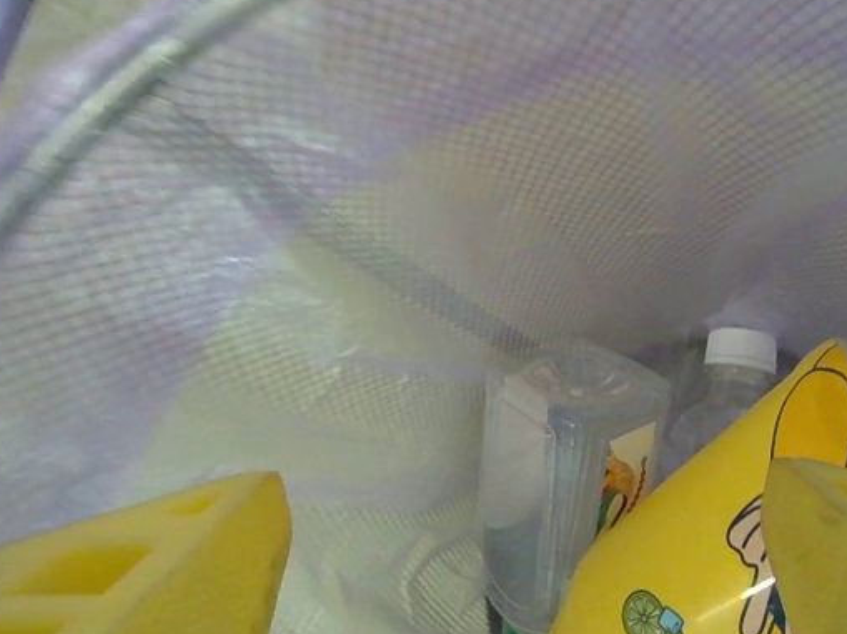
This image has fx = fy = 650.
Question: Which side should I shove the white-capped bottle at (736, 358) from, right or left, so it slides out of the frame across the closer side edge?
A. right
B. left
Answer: B. left

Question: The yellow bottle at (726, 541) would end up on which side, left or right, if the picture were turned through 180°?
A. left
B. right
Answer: A. left

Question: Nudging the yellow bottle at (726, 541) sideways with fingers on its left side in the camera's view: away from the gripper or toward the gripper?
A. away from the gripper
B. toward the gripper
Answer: A. away from the gripper

